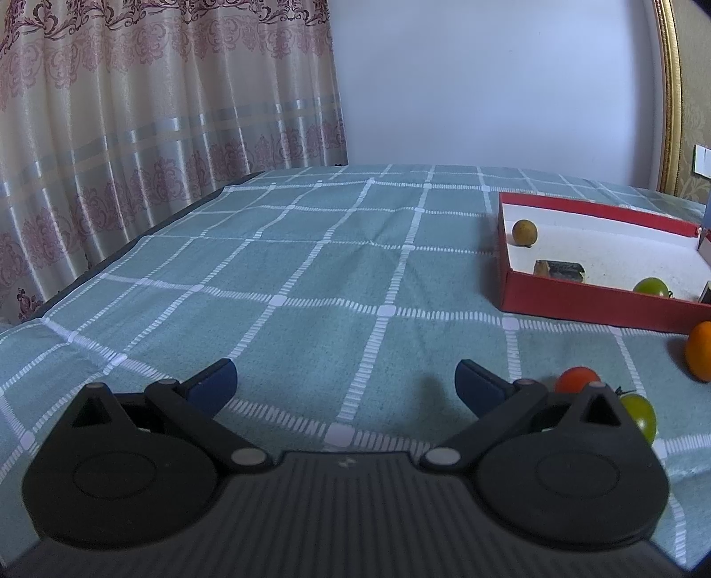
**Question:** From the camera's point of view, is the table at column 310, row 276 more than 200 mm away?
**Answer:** yes

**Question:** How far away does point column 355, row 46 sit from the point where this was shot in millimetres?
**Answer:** about 1048 mm

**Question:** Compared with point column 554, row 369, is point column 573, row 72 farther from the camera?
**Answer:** yes

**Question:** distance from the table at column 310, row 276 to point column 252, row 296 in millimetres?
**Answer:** about 54 mm

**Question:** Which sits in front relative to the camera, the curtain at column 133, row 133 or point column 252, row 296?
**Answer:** point column 252, row 296

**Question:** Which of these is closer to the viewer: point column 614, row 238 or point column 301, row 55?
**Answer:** point column 614, row 238

